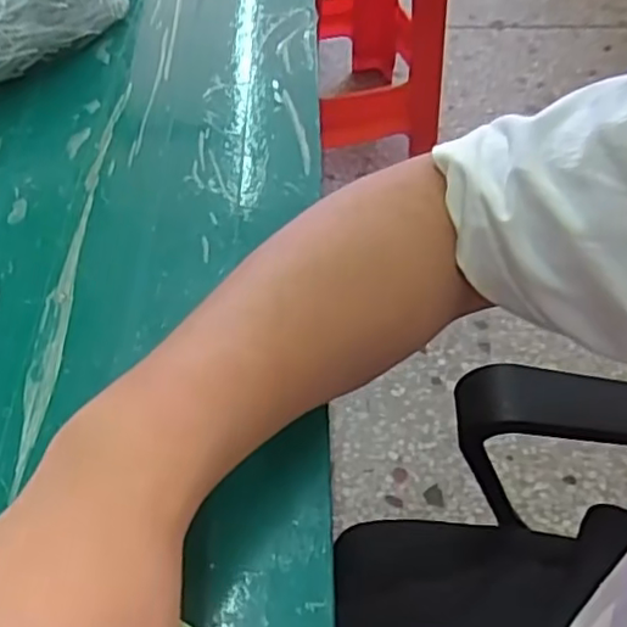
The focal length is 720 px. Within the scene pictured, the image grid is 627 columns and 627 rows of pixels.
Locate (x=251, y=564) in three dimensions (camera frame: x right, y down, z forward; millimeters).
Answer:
(-26, 102, 283)

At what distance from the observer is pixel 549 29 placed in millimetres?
2137

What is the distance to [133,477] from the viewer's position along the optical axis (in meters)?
0.21

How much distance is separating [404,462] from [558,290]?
0.88 m

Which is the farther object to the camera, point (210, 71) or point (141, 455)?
point (210, 71)

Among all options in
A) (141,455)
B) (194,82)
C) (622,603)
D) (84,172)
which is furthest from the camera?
(194,82)

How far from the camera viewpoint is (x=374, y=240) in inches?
12.06

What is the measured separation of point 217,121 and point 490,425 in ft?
0.94

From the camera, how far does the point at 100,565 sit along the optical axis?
7.56 inches

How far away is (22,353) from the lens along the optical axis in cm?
34.0

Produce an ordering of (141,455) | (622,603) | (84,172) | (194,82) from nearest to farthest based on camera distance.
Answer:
(141,455)
(622,603)
(84,172)
(194,82)

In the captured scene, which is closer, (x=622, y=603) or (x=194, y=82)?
(x=622, y=603)

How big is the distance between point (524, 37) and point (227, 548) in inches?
80.44

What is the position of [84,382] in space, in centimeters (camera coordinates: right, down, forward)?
(-10.9, 3.3, 33.0)

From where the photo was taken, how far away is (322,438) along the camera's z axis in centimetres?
31.9

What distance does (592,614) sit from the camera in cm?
42.8

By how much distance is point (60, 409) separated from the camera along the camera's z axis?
31.9cm

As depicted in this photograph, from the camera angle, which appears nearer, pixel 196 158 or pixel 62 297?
pixel 62 297

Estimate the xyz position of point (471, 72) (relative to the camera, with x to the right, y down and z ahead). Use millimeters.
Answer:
(388, -598, 1901)

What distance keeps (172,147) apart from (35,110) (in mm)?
98

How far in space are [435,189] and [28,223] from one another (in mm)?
222

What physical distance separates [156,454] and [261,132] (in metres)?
0.28

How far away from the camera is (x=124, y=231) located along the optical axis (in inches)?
15.54
